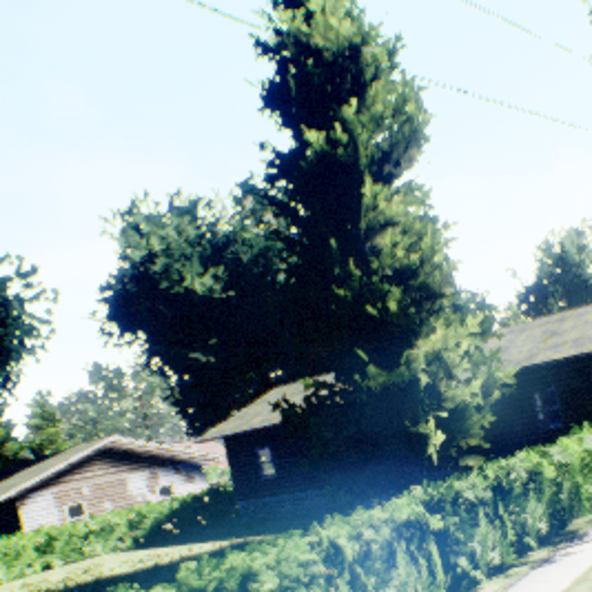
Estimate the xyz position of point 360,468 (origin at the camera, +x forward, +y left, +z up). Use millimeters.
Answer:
(24591, -2267, -6102)

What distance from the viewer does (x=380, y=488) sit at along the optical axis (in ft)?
77.4

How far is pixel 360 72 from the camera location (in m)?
26.8

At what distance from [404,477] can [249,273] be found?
29.3m

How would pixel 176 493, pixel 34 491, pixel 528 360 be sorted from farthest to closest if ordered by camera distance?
pixel 176 493 > pixel 34 491 > pixel 528 360

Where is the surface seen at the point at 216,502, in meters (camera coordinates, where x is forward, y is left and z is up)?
(39.33, 4.31, -11.42)

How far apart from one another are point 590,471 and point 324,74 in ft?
53.5

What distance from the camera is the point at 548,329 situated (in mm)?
28307

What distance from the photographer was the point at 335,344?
25391mm

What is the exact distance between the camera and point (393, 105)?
2649 centimetres

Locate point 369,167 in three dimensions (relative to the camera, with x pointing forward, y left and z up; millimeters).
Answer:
(25737, -2699, 4218)

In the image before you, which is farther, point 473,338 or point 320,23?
point 320,23

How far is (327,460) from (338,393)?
10.9 feet

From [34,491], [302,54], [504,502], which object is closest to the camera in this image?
[504,502]

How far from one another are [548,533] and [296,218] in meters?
15.8

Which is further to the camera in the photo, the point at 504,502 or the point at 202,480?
the point at 202,480

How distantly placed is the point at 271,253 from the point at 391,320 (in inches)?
1186

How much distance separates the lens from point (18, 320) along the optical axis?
44.0 meters

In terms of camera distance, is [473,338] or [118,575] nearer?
[473,338]

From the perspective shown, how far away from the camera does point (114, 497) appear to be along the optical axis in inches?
1567

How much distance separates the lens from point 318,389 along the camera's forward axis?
28.5 meters

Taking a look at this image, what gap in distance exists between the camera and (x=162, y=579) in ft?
73.0

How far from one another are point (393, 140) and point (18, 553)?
2352 cm
